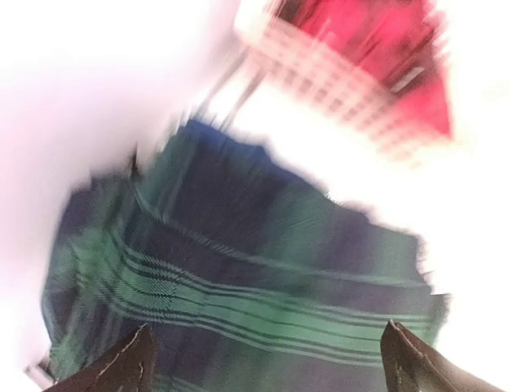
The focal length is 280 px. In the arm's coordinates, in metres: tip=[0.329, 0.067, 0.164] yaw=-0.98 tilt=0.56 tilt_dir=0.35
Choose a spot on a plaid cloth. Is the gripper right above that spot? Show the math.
Plaid cloth: at (259, 322)
Where the gripper would land: (248, 291)
Gap right in the picture ≈ 0.007 m
Gap up in the picture ≈ -0.022 m
Picture right, in the arm's axes = (cos(yaw), sin(yaw)) = (cos(-0.98), sin(-0.98)) = (0.557, -0.830)
Picture up, in the arm's axes = (-sin(yaw), cos(yaw)) = (0.830, 0.557)
Move = gap right * picture right + gap up * picture up = 0.007 * (0.557, -0.830) + (-0.022) * (0.830, 0.557) = (-0.014, -0.018) m
Goal = tip + move = (0.329, 0.067) + (-0.014, -0.018) = (0.315, 0.049) m
Distance to move = sqrt((-0.014)^2 + (-0.018)^2) = 0.023 m
Lined up (within 0.02 m)? 0.023 >= 0.02, so no
